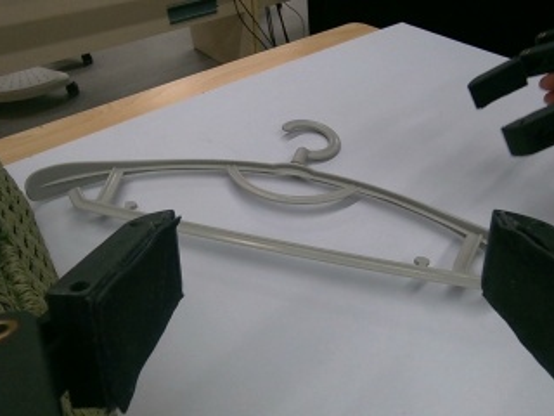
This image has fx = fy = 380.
Q1. Point (392, 375) or point (385, 278), which one's closer?
A1. point (392, 375)

Q2. I'd like the distance from the camera to point (222, 385). Measure in mm.
A2. 215

Q3. Would you say point (229, 364) is behind point (47, 201), depth-wise, from the camera's view?
A3. No.

Q4. Between point (402, 215) and point (392, 375), what's the distance? Measure in mm.
A4. 136

Q5. Compute the depth of point (402, 215) in camera coordinates. Measure in mm.
A5. 309

Q6. For this image, determine the depth of point (532, 117). Measure in mm.
A6. 216

Q7. Q: distance between point (222, 385) and point (385, 278)? Measure in mm.
A7. 129

